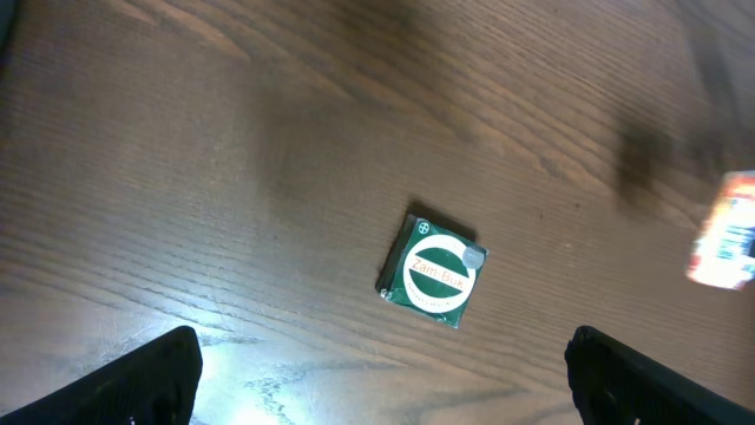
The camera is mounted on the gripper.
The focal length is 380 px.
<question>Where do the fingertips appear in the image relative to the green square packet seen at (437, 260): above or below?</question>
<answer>below</answer>
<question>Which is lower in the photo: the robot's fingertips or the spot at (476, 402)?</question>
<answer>the spot at (476, 402)</answer>
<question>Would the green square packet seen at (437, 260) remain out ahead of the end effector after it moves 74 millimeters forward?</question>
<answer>yep</answer>
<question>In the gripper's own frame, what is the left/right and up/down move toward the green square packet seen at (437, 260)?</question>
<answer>right 1.6 inches, down 3.0 inches</answer>
